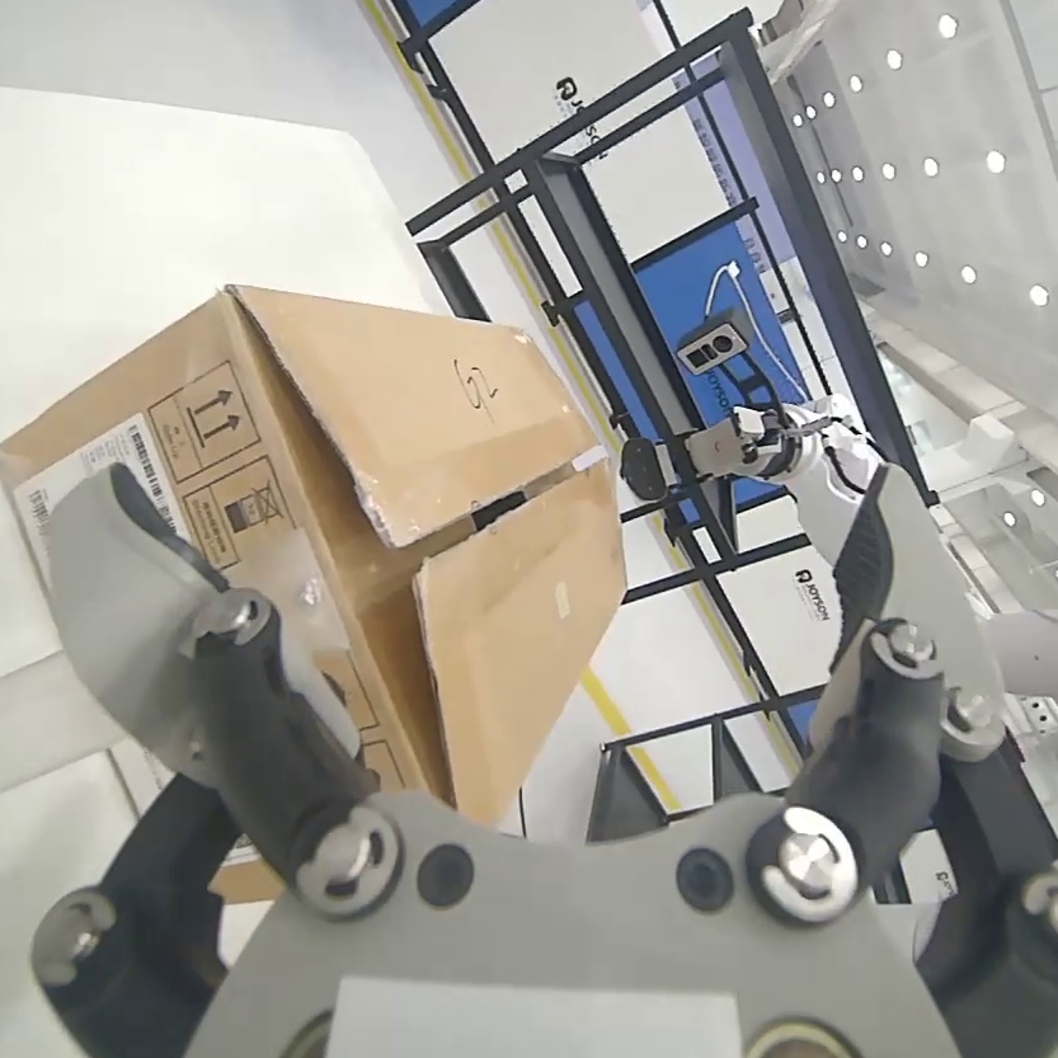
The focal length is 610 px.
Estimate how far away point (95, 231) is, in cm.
35.8
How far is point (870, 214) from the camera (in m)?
6.397
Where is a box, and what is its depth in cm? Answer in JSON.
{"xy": [334, 438], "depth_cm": 21.9}
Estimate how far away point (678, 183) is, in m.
2.884
